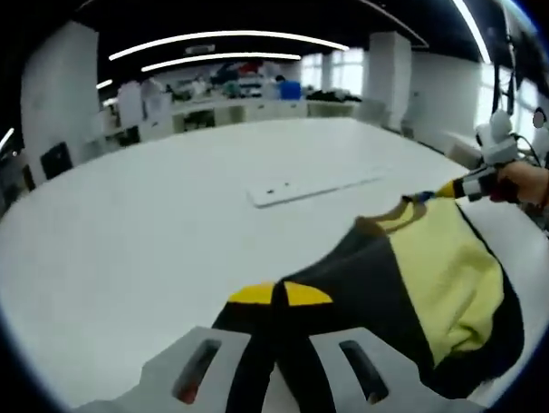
Quick one: depth of the white table seen at (143, 233)?
A. 11.4 cm
B. 21.1 cm
B
Checking: how far is pixel (293, 192) from my camera right now?
A. 13.7 cm
B. 28.7 cm
C. 19.8 cm
D. 41.5 cm
B
Estimate the camera's range to the flat white strip seen at (314, 186).
A. 46.2 cm
B. 30.3 cm
B
